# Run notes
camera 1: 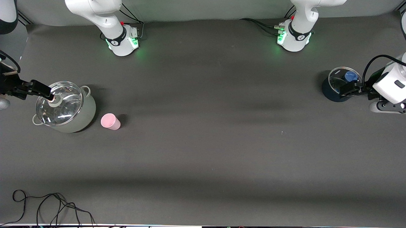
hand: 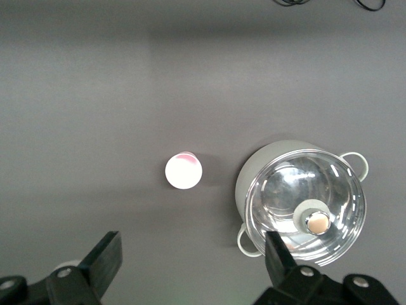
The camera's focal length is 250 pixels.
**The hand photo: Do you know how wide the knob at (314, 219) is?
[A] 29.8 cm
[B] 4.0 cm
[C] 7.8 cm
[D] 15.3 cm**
B

